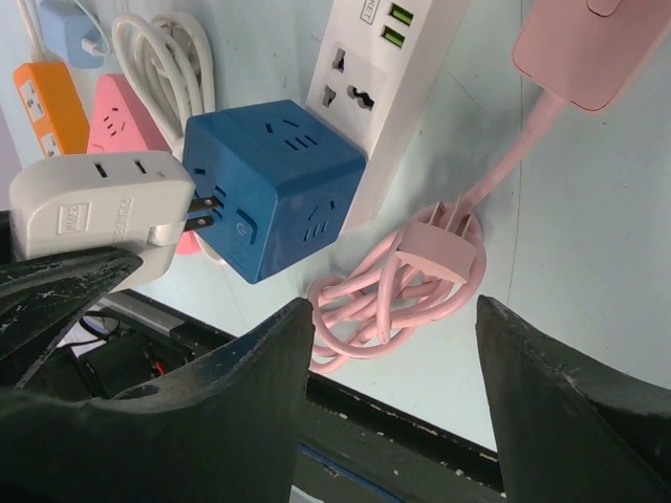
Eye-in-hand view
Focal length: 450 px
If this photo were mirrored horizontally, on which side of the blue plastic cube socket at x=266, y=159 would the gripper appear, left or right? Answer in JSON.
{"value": "left"}

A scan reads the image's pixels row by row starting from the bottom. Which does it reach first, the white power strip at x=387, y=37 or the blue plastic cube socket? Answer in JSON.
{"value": "the blue plastic cube socket"}

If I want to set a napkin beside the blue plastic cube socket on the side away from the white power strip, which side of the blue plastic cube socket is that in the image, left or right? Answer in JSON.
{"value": "left"}

